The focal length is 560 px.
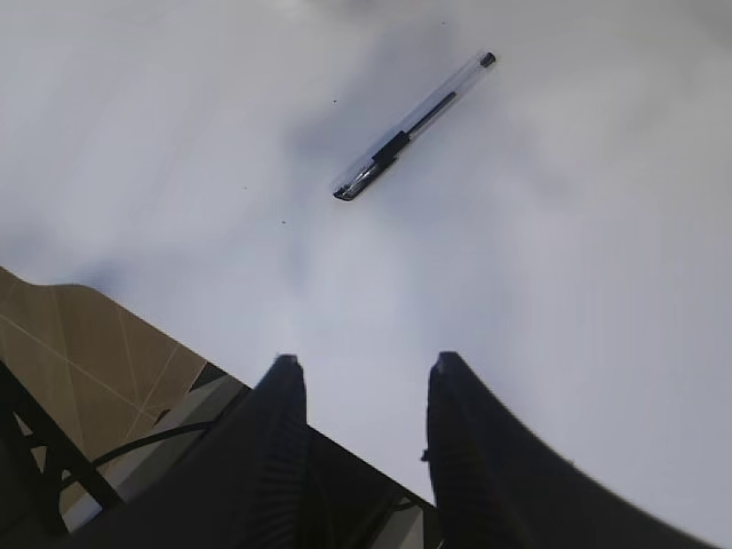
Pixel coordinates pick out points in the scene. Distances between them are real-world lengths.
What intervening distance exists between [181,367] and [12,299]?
0.43 meters

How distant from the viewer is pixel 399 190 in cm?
40.9

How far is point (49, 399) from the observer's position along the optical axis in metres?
1.23

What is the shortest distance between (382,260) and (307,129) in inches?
4.54

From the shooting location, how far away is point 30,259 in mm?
452

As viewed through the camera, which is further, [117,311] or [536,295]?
[117,311]

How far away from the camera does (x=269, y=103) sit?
432mm

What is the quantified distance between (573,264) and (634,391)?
91 millimetres

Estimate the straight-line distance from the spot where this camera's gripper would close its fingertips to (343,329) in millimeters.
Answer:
287

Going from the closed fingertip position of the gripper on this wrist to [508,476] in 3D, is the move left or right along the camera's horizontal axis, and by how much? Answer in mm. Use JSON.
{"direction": "right", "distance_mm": 19}

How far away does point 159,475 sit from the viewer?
727mm

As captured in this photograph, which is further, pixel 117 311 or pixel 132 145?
pixel 117 311

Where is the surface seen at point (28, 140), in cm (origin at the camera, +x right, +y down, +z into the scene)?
(-27.9, -9.3, 46.4)

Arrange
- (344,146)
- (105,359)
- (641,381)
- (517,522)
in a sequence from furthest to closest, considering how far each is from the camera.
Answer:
(105,359), (344,146), (641,381), (517,522)

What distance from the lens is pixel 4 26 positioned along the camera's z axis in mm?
481

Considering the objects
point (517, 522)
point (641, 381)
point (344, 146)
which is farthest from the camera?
point (344, 146)

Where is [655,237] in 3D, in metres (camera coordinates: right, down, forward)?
(0.192, -0.011, 0.378)

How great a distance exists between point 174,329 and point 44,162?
0.18 m

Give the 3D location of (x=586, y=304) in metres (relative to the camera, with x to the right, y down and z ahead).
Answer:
(0.147, 0.035, 0.380)

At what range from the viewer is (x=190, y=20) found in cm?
45.1

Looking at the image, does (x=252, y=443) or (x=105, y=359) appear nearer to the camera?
(x=252, y=443)

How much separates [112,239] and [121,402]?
888 millimetres

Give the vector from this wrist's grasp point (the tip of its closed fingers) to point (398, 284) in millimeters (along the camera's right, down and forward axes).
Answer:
(23, -3, 281)

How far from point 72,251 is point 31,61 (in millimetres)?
168

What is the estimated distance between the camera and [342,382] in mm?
402

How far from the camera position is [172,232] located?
1.426ft

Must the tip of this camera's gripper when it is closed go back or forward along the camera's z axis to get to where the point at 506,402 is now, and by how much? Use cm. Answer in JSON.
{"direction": "forward", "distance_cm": 26.2}
